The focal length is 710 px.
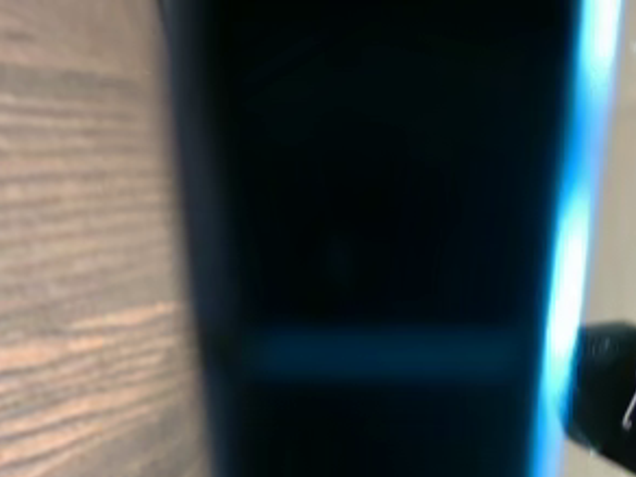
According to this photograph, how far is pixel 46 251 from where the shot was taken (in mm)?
289

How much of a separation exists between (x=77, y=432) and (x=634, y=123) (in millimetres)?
852

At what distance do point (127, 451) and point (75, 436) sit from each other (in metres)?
0.040

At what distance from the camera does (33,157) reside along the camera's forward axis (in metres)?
0.292

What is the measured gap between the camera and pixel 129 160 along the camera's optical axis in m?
0.368

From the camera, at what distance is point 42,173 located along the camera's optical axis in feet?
0.967

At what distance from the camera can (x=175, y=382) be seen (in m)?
0.376

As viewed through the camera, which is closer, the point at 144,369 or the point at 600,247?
the point at 144,369

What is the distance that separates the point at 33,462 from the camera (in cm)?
25.9

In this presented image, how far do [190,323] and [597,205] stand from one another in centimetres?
70.0

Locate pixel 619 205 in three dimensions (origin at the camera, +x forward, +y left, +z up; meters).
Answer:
(0.925, -0.408, 0.044)

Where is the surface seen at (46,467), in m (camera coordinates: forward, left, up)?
(0.267, 0.100, -0.085)

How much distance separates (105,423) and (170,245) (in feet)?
0.393

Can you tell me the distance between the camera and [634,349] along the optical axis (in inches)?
12.94

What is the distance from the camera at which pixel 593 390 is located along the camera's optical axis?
1.071ft

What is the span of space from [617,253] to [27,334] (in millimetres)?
833

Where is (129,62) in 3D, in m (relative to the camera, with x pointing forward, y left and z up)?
(0.386, 0.097, 0.092)

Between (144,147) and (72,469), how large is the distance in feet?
0.572

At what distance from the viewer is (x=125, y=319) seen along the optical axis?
0.338 meters
